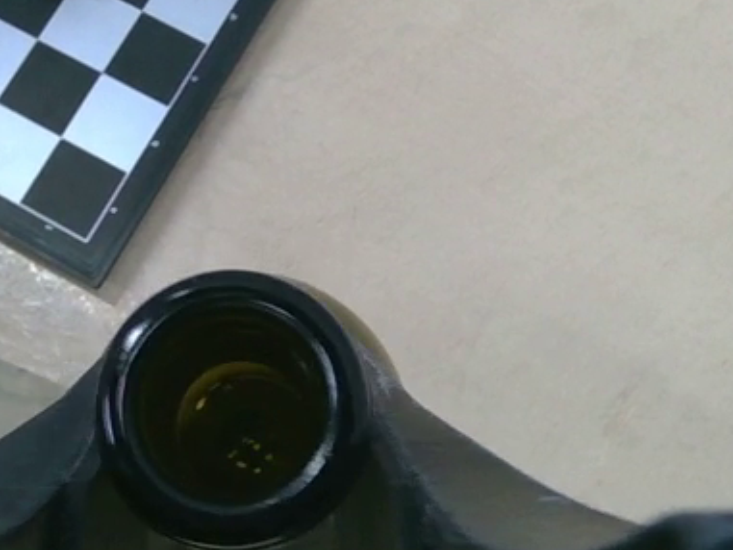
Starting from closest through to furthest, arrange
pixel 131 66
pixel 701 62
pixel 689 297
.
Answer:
pixel 131 66 < pixel 689 297 < pixel 701 62

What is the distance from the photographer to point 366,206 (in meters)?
0.390

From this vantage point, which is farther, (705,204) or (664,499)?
(705,204)

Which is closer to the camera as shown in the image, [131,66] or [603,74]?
[131,66]

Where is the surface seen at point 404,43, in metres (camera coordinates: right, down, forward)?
(0.017, -0.113, 0.410)

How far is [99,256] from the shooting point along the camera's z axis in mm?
350

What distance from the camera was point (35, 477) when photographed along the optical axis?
0.083 meters

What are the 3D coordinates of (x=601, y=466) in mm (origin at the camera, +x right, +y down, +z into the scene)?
(99, 82, 378)

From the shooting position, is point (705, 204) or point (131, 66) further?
point (705, 204)

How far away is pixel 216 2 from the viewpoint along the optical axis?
1.250 feet

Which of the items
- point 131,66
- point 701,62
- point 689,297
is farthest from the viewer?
point 701,62

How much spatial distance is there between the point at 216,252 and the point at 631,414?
19.6 cm

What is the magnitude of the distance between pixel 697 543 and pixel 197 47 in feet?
1.208

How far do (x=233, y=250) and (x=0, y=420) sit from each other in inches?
6.05

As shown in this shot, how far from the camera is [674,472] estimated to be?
1.250 feet

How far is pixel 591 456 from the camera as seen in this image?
14.88 inches

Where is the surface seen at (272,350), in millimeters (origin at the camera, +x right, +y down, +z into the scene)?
(-13, 10, 110)

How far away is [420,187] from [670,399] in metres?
0.143

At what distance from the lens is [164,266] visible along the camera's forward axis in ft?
1.224

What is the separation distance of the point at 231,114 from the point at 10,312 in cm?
13.8

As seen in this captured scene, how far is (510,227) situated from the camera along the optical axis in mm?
396

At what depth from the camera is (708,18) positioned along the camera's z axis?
1.415 ft

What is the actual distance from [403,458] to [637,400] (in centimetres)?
31.4
